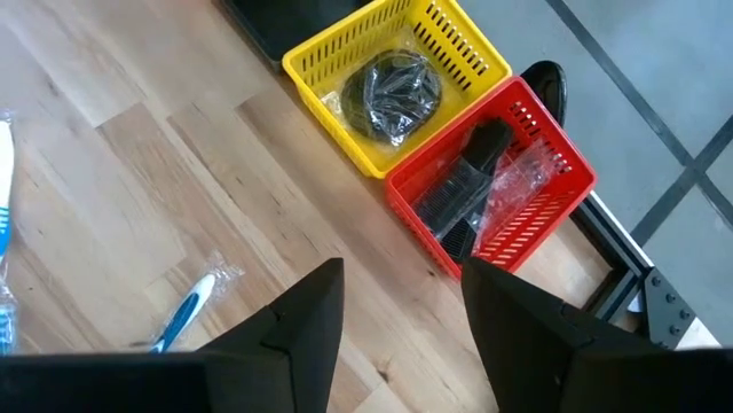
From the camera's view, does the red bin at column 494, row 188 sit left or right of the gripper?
right
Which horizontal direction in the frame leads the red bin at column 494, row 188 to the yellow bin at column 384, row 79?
left
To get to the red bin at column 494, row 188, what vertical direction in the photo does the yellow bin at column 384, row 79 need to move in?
down
